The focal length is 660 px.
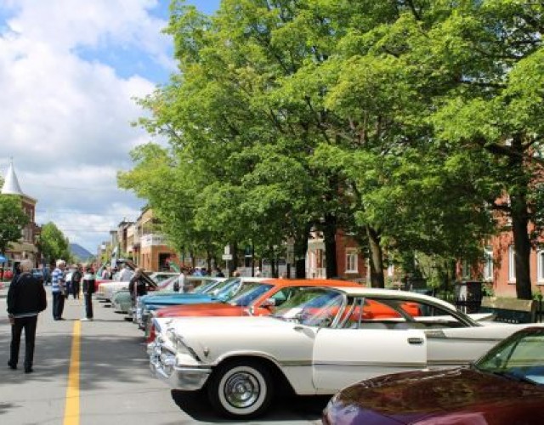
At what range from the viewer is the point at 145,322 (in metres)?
12.4

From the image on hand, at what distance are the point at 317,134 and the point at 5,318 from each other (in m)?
11.7

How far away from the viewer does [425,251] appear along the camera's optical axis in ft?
67.8

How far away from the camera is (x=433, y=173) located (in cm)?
1479

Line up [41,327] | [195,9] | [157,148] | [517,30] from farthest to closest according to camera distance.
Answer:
[157,148] → [195,9] → [41,327] → [517,30]

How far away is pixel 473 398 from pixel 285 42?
18.3 m

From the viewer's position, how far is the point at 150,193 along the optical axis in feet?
112

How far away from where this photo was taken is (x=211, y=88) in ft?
75.5

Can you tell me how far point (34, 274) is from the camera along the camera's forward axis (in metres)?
10.3

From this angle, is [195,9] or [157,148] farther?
[157,148]

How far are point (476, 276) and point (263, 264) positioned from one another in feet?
58.8

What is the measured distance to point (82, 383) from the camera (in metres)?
8.76

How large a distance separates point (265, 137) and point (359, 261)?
116ft

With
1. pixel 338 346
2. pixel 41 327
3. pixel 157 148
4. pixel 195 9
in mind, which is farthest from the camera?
pixel 157 148

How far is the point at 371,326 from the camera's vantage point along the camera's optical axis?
24.7ft

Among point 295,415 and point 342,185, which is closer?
point 295,415

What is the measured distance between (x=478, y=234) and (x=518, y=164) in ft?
16.4

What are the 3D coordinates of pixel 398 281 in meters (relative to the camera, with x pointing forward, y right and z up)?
(37.09, 7.09, -3.89)

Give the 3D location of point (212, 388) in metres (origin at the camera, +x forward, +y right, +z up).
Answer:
(6.88, -0.62, -1.83)

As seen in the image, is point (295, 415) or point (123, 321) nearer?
point (295, 415)

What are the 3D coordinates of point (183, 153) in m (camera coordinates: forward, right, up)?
(28.22, -3.80, 2.53)

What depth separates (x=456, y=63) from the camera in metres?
13.1

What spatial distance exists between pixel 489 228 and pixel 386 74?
21.6 feet
